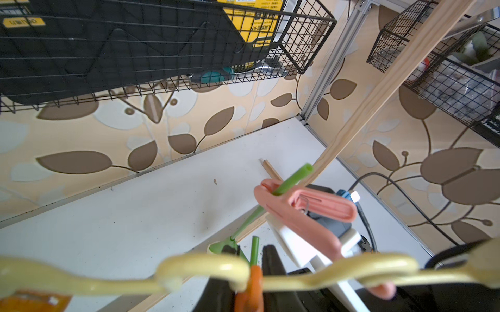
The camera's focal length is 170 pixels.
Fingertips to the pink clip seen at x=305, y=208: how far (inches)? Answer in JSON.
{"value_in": 2.0}
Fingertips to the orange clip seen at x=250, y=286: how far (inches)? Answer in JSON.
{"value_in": 1.1}
